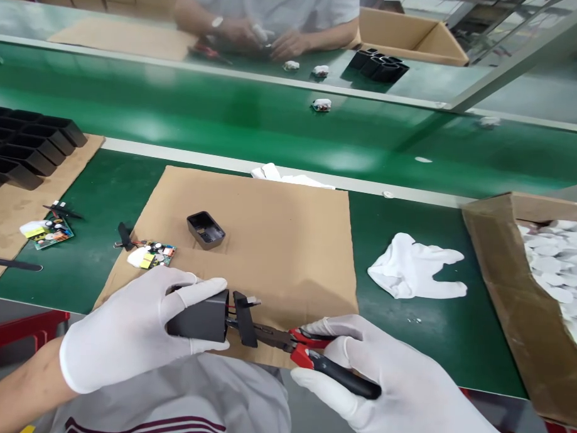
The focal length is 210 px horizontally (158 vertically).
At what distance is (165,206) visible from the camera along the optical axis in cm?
29.4

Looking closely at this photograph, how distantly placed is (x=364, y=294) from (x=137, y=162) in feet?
1.53

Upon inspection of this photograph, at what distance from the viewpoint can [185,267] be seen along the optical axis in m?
0.26

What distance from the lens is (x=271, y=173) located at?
1.334 ft

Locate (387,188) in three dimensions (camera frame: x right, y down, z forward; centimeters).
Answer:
(17.6, -7.2, 50.2)

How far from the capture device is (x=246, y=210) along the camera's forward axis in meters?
0.34

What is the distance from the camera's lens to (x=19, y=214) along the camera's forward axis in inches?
7.75

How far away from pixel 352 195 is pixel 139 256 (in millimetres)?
388

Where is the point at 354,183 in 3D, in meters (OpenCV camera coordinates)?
(0.113, -0.084, 0.470)

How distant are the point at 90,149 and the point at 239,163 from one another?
0.941 ft

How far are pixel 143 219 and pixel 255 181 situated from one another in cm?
21.6

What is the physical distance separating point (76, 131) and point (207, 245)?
36.0 centimetres

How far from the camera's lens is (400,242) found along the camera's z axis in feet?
1.40

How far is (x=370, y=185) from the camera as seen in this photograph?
0.49 meters

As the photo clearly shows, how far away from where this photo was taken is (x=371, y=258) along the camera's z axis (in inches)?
15.40

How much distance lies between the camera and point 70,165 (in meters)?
0.26

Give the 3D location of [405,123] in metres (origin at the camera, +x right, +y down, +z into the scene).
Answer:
(0.287, -0.333, 0.713)

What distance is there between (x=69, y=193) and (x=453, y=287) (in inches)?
24.42
